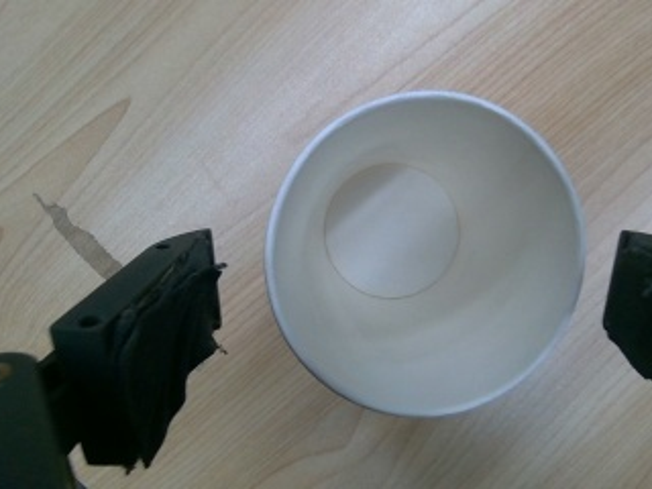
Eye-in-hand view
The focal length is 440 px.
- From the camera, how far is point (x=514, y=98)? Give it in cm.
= 16.9
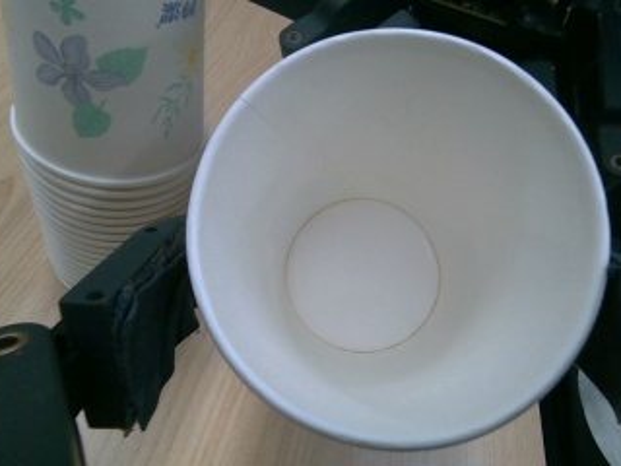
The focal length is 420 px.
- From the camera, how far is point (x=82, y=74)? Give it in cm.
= 12.6
